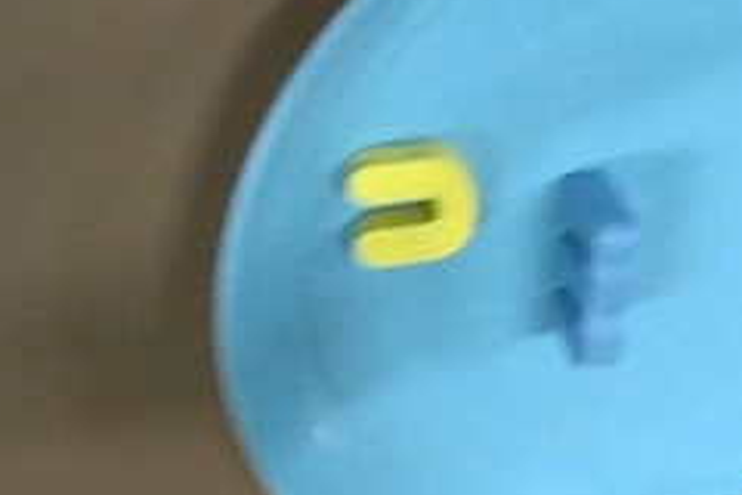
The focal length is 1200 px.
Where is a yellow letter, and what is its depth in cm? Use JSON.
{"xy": [406, 208], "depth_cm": 24.0}
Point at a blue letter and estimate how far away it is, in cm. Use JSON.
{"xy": [592, 264], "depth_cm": 24.0}
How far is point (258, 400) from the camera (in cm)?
23.9
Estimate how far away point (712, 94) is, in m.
0.234
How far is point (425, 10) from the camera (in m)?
0.216
